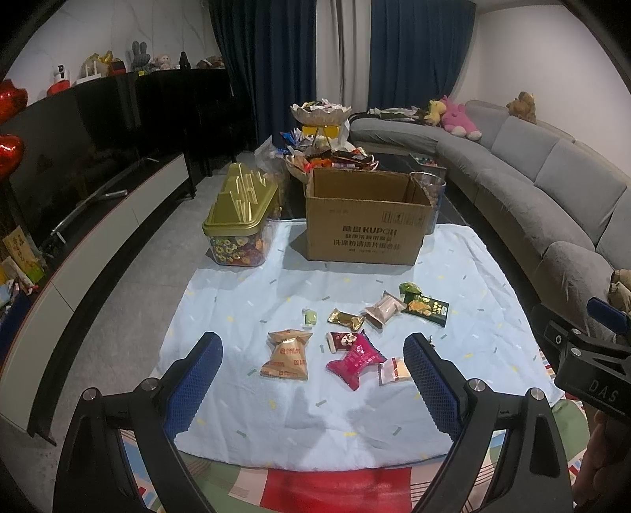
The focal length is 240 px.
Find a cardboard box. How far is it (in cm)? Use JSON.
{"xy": [362, 216], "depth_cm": 42.0}
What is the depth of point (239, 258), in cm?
48.7
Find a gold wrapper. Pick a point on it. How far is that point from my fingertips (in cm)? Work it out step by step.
Where the fingertips would meet: at (312, 331), depth ≈ 13.1 cm
Gold wrapper: at (338, 317), depth ≈ 39.8 cm
Forward = object depth - fingertip depth = 39.8 - 13.1 = 26.7 cm
Right of the fingertips ≈ 4.3 cm
Down from the fingertips ≈ 4.8 cm
Distance = sqrt(forward^2 + right^2 + down^2) = sqrt(26.7^2 + 4.3^2 + 4.8^2) = 27.5 cm
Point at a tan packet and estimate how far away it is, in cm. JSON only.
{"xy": [288, 362], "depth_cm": 31.9}
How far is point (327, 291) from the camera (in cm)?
44.9
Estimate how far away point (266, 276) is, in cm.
48.1
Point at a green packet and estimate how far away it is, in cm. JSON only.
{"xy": [430, 309], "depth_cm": 39.5}
